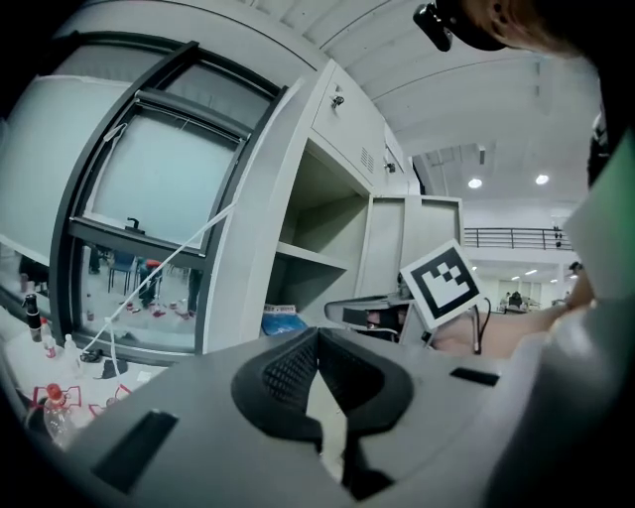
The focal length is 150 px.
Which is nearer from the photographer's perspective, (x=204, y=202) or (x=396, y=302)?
(x=396, y=302)

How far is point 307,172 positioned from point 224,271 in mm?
355

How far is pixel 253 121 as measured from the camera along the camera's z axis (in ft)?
2.702

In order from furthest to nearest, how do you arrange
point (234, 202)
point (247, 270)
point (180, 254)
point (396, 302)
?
1. point (180, 254)
2. point (234, 202)
3. point (247, 270)
4. point (396, 302)

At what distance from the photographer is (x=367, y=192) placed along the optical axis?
40.8cm

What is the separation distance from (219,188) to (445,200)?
1.021 metres

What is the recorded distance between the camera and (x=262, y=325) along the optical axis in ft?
1.108

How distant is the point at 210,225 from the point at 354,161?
0.534m

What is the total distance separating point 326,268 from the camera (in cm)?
50.7

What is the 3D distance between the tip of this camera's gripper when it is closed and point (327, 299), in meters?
0.375

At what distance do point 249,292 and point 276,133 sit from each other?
43.7 centimetres

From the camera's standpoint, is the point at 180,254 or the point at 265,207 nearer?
the point at 265,207

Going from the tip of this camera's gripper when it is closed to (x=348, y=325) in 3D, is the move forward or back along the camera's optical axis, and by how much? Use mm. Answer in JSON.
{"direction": "forward", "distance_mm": 69}

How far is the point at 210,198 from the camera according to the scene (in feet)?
2.411

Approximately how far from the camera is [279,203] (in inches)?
8.89

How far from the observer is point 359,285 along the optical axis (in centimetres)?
38.1

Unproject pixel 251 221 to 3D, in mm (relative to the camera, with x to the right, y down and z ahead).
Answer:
(-126, -62, 268)

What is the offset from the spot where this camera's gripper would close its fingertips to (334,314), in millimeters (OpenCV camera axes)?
(16, 30, 88)

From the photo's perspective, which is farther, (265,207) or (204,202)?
(204,202)

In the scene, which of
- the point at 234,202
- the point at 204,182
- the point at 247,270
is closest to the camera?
the point at 247,270

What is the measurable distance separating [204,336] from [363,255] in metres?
0.900

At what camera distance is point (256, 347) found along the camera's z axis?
70 millimetres

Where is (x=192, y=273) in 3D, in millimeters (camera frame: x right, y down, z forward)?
(-726, 112, 723)

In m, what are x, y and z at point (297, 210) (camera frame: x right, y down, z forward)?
(-0.101, -0.213, 0.717)

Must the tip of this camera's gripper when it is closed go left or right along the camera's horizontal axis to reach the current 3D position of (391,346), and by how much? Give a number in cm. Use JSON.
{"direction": "right", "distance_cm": 3.3}

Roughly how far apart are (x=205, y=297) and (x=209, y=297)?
3.4 cm

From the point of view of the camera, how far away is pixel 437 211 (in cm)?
33.2
